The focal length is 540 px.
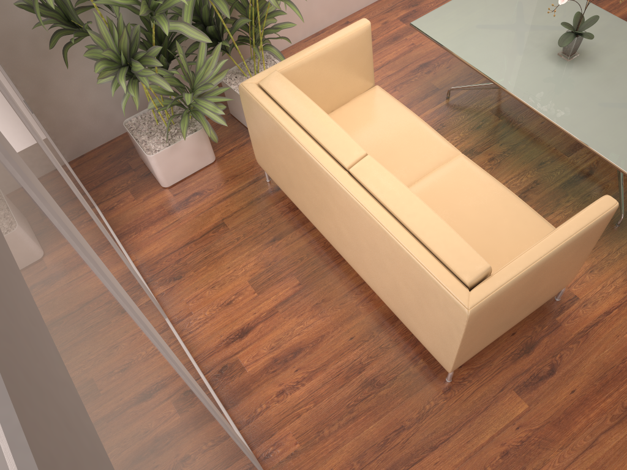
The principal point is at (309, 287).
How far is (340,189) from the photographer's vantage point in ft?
8.23

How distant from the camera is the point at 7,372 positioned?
0.81ft

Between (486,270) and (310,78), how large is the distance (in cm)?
161

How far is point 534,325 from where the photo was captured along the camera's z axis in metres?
2.89

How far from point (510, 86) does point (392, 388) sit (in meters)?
1.81

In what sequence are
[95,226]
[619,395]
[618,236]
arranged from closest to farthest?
[95,226], [619,395], [618,236]

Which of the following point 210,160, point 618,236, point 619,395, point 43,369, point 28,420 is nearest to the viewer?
point 28,420

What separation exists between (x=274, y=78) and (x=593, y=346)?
2.18m

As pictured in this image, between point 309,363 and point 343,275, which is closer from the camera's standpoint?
point 309,363

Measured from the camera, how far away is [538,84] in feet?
9.91

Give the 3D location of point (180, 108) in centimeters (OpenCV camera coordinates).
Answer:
(-87, -120, 364)

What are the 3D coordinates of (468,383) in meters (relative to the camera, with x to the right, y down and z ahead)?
(0.81, 0.49, 2.77)

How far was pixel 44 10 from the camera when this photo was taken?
2634mm

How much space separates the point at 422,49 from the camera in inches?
163

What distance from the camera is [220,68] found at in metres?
3.17

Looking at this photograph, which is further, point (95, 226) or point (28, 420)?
point (95, 226)

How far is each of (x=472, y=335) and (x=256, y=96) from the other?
1.64 metres

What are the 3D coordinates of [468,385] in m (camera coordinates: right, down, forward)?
(0.81, 0.50, 2.76)

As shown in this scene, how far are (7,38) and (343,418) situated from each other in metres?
2.86

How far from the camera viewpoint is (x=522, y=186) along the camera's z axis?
3373 mm

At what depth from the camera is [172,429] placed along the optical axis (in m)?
0.67

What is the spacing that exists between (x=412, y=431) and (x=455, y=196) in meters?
1.23
